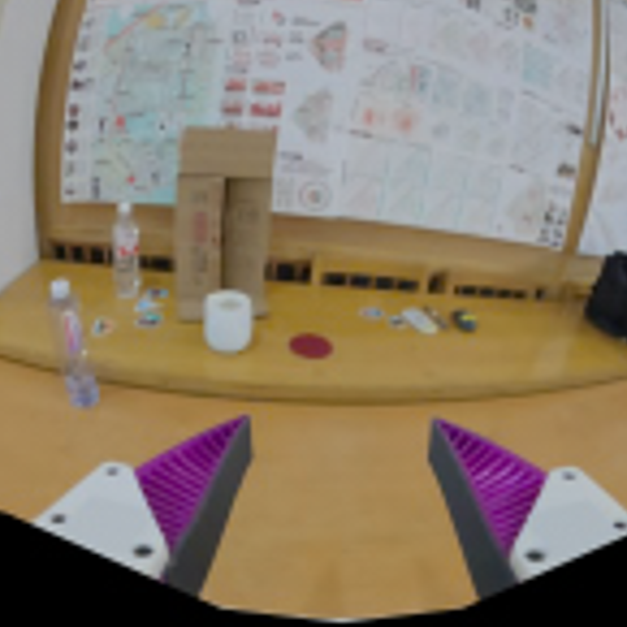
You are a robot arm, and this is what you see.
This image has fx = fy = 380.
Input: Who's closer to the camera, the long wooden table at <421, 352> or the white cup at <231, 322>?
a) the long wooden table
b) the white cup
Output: b) the white cup
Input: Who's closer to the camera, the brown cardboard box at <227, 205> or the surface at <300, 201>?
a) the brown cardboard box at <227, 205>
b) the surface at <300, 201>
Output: a) the brown cardboard box at <227, 205>
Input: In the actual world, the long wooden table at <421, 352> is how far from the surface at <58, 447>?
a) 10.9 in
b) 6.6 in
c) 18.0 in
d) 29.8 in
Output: d) 29.8 in
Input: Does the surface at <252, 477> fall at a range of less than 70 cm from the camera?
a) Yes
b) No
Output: a) Yes
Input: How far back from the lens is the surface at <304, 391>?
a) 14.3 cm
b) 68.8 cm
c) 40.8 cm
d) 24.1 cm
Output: b) 68.8 cm
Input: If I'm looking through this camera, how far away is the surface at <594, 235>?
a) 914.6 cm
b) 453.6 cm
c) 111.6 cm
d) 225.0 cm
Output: c) 111.6 cm
